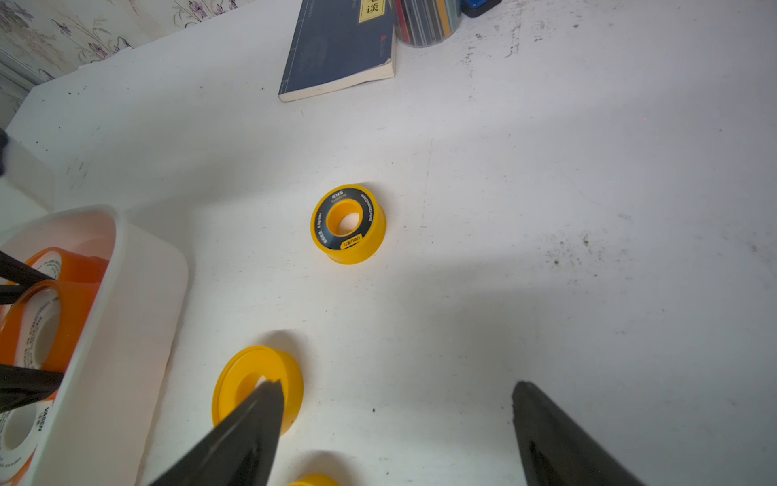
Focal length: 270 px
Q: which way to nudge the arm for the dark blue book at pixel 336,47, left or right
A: Left.
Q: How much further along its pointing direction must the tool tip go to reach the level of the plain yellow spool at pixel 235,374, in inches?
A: About 2.5in.
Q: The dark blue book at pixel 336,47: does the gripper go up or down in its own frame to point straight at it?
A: Up.
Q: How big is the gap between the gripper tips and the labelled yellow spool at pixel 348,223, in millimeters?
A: About 139mm.
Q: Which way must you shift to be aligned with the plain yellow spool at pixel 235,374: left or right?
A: Left.
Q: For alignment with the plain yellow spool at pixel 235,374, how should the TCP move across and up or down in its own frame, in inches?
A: 4.2in to the left / 2.7in down.
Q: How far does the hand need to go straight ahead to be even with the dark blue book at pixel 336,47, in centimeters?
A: About 29.0cm.
